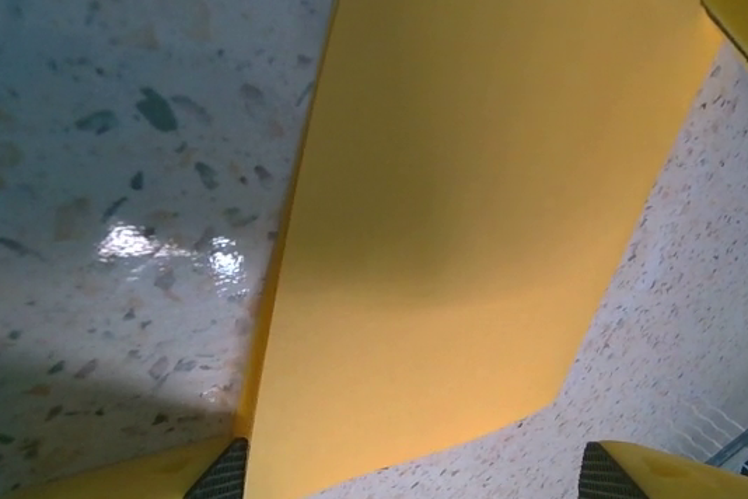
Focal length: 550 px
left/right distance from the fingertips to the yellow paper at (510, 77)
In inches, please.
Right 0.6 in
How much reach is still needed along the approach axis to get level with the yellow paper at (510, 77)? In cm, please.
2.3 cm
